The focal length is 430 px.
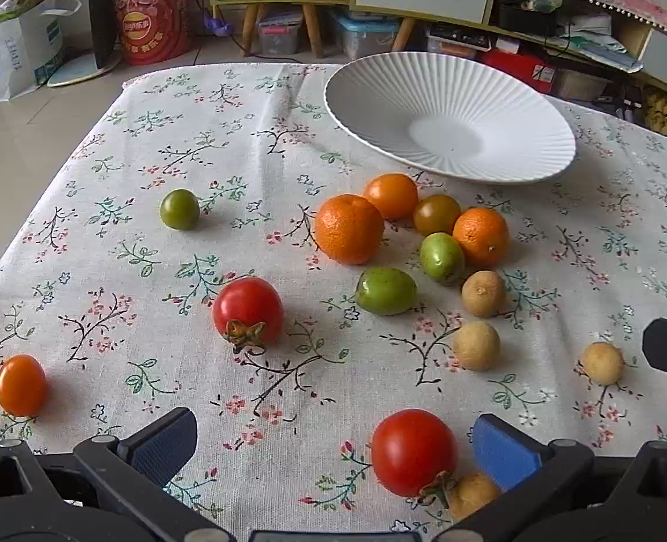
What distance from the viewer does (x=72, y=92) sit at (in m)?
1.12

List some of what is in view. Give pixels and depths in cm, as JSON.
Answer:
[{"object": "round red tomato", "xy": [413, 452], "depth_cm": 16.5}]

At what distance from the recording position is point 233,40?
3.907ft

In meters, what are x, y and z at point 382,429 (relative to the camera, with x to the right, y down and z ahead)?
(0.022, 0.070, 0.181)

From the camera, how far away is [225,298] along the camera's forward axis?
21.6 centimetres

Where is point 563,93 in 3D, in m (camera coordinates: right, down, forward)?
(0.753, -0.606, 1.197)

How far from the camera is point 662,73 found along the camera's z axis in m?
1.00

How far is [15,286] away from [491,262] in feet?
1.08

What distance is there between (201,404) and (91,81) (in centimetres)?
138.9

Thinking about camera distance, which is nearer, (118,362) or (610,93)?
(118,362)

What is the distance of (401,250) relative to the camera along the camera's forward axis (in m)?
0.28

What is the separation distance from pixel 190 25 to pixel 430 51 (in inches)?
30.81

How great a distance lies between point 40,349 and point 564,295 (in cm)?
34.5

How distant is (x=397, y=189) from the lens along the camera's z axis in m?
0.28

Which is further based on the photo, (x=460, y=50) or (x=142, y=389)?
(x=460, y=50)

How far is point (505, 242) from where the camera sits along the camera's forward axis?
26.0 cm

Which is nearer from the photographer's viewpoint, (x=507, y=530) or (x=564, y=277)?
(x=507, y=530)

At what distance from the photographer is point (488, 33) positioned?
1108 millimetres
